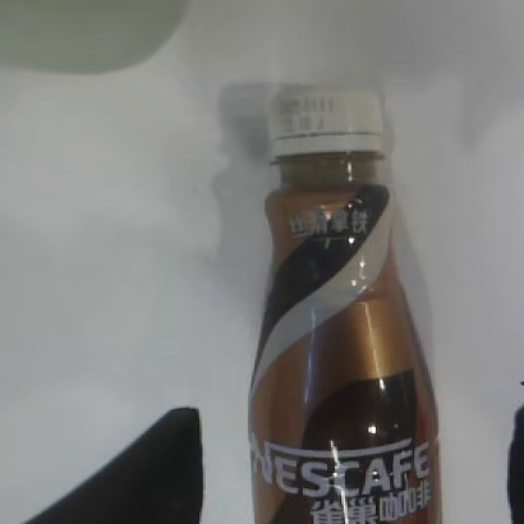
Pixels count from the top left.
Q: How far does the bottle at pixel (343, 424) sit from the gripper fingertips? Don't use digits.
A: Forty-seven millimetres.
